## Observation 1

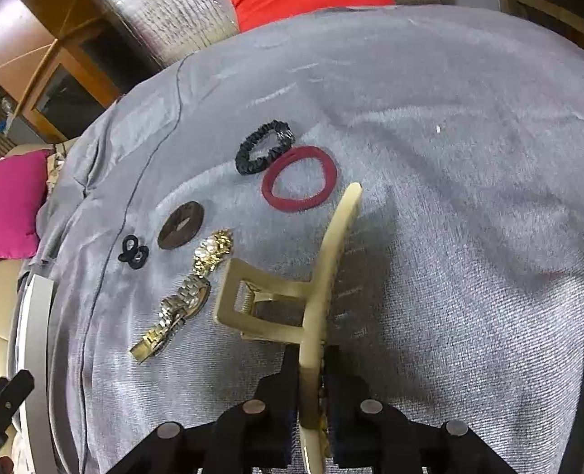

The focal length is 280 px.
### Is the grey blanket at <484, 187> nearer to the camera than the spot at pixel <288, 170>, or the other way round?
the grey blanket at <484, 187>

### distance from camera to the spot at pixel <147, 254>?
about 24.2 cm

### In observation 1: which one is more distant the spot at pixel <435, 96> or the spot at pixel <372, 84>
the spot at pixel <372, 84>

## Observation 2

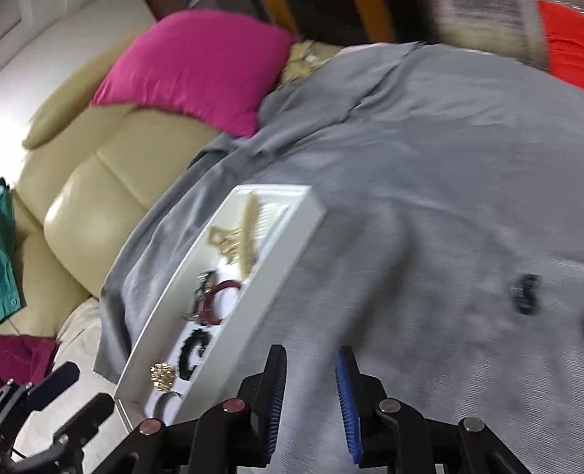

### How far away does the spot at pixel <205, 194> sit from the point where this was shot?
about 46.8 cm

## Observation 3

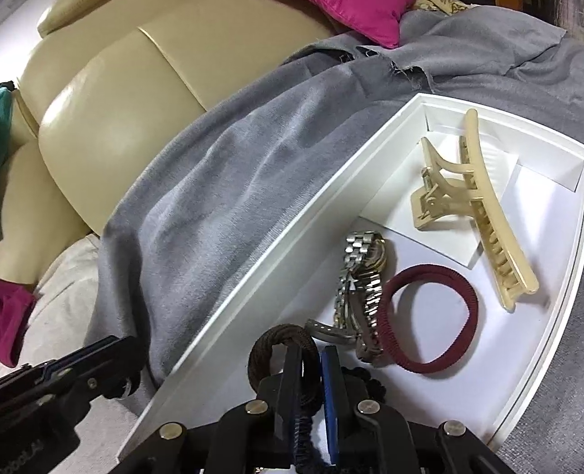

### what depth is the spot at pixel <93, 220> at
about 33.7 cm

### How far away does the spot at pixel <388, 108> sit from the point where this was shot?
about 26.5 cm

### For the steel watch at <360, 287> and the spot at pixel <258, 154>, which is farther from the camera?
the spot at pixel <258, 154>

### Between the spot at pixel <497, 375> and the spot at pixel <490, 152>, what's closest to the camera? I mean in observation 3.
the spot at pixel <497, 375>

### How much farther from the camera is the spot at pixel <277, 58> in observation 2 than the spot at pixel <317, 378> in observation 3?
44.6 cm

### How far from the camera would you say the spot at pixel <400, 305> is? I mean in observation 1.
about 11.4 cm

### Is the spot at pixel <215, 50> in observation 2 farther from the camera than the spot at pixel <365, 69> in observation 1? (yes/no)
yes

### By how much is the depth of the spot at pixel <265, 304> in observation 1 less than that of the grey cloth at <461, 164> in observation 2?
16.2 cm

